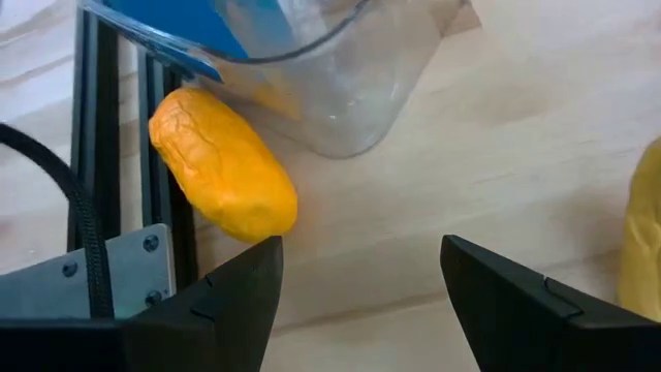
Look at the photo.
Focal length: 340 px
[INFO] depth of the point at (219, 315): 6.0 cm.
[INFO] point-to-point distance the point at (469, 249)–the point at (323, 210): 10.9 cm.
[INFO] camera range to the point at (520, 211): 16.7 cm.
